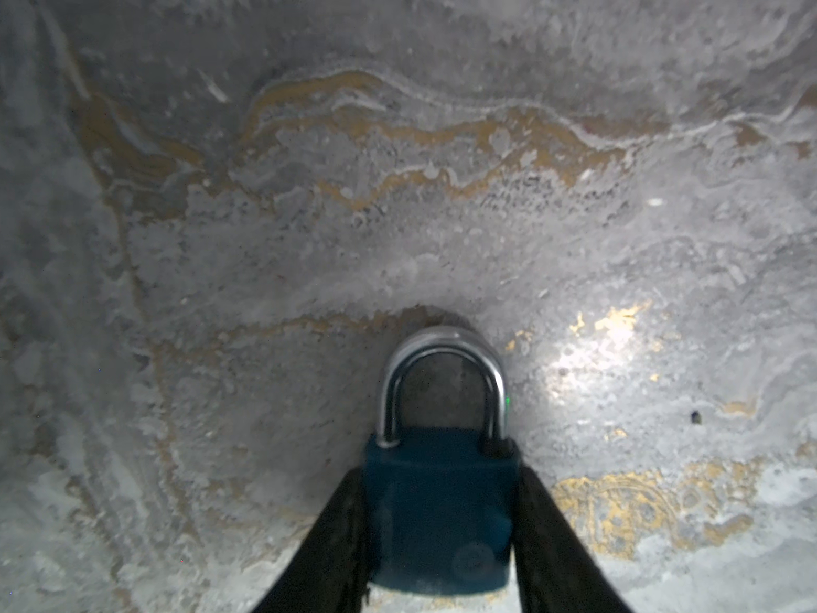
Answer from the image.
Is the measured width of the dark blue padlock at (x=439, y=475) below 2.1 centimetres? Return a boolean.
Answer:
false
Toward the dark blue padlock at (x=439, y=475) in the image: is the shackle at (x=439, y=340) moved up or down?
Answer:
down
